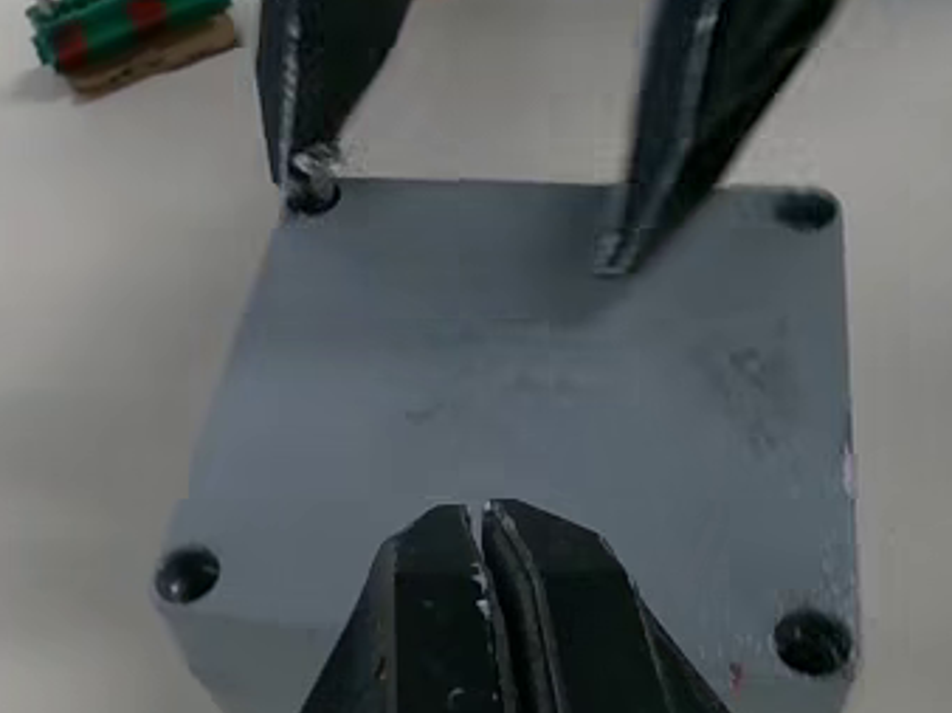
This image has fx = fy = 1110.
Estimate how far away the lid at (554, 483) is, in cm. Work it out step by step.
Physical size ≈ 7.1 cm
Edge pixels: (189, 475), (854, 490)
Size in pixels = √((854 - 189)² + (490 - 475)²) = 665 px
Depth = focal length × physical size / size in pixels = 1110 × 7.1 / 665 = 11.9 cm
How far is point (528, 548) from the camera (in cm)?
7.9
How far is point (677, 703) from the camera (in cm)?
6.6
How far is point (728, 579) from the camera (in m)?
0.11
